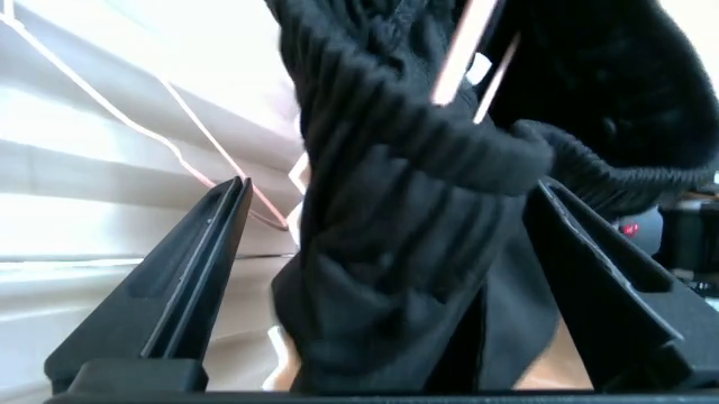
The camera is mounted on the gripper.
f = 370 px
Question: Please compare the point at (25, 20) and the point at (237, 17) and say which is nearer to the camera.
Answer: The point at (25, 20).

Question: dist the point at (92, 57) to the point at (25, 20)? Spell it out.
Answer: One hundred eleven millimetres.

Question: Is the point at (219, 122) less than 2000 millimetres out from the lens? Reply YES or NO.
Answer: YES.

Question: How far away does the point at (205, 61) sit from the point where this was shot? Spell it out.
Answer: One thousand thirty-seven millimetres.

